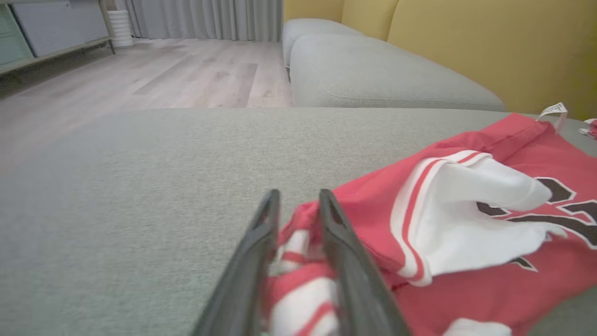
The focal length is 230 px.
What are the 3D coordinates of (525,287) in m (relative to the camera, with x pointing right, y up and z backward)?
(0.128, -0.062, -0.121)

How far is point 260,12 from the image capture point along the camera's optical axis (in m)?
2.959

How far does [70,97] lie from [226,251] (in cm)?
182.5

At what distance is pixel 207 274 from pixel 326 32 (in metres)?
1.638

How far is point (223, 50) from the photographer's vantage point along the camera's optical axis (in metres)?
2.522

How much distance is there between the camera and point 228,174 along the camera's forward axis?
0.217m

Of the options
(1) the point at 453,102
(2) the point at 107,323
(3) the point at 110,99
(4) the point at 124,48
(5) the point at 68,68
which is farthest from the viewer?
(4) the point at 124,48

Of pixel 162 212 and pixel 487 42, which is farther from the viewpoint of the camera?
pixel 487 42

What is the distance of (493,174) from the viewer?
15.2cm

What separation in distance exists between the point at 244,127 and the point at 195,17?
3.579 m

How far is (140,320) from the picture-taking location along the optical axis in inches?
4.84

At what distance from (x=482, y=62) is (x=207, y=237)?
992 millimetres

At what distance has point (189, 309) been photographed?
0.128m

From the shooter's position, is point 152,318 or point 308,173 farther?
point 308,173

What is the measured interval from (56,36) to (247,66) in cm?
140.6

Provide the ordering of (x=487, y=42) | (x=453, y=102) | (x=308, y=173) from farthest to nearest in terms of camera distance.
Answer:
(x=487, y=42)
(x=453, y=102)
(x=308, y=173)

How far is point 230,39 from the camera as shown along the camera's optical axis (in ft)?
10.193

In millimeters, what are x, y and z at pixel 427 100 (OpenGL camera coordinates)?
(326, 196, -568)

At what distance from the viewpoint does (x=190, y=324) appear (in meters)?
0.120

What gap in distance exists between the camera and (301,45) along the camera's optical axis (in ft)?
3.733

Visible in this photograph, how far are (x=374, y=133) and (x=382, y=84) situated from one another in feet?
1.212

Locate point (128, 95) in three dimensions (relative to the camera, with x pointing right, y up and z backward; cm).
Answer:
(-102.4, 49.6, -134.1)

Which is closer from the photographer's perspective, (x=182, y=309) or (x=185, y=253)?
(x=182, y=309)
